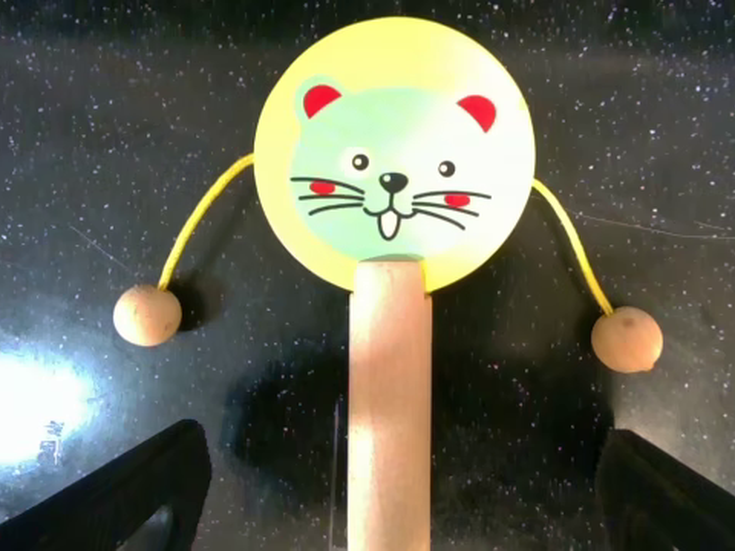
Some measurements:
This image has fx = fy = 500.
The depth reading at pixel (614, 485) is 3.3 in.
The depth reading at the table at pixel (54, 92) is 4.1 in.
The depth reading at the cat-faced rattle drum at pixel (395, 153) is 3.2 in.
